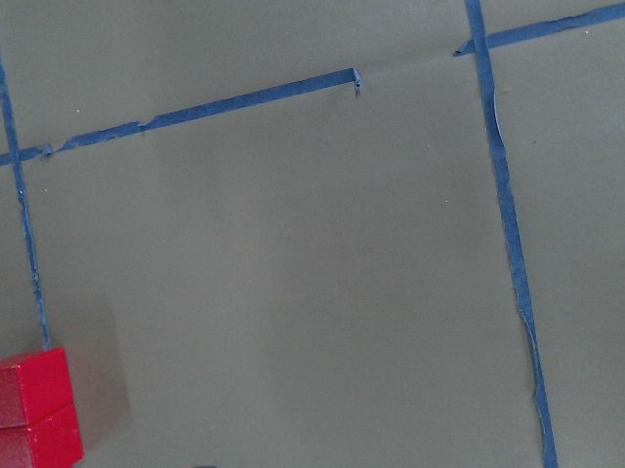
**Question:** Camera distance of point x=415, y=281?
A. 29.2 in
B. 6.1 in
C. 13.3 in
**Answer:** C

**Question:** How far are point x=177, y=191 and point x=41, y=179 from each other?
A. 5.1 in
B. 10.4 in
**Answer:** A

**Question:** i need the depth for point x=436, y=446
A. 3.5 in
B. 6.9 in
C. 1.8 in
D. 13.3 in
**Answer:** D

**Question:** Find the distance between point x=177, y=191 and the camera.
A. 32.0 in
B. 14.7 in
**Answer:** B

**Question:** What's the depth to point x=218, y=420?
A. 8.9 in
B. 24.1 in
C. 14.6 in
**Answer:** C

